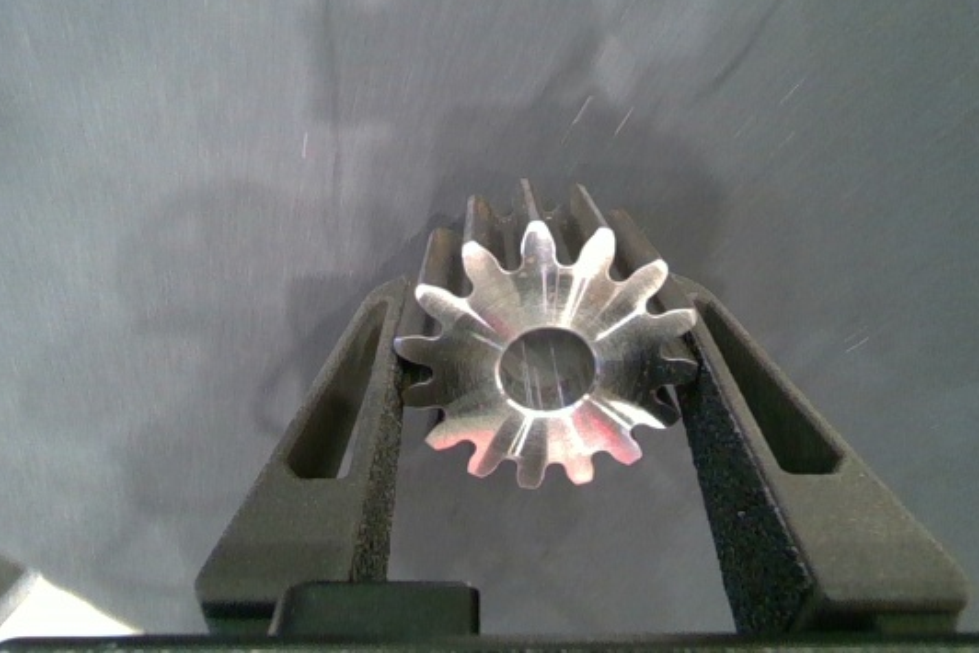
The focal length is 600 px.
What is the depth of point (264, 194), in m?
0.14
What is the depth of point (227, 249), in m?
0.14
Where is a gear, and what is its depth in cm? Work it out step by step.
Location: (547, 361)
Opposite edges: (469, 471), (615, 244)
Span in pixels = sqrt((615 - 469)**2 + (471 - 244)**2) = 270 px
True span ~ 4.7 cm
Depth = focal length * true span / span in pixels = 600 * 4.7 / 270 = 10.4 cm
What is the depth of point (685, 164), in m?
0.13
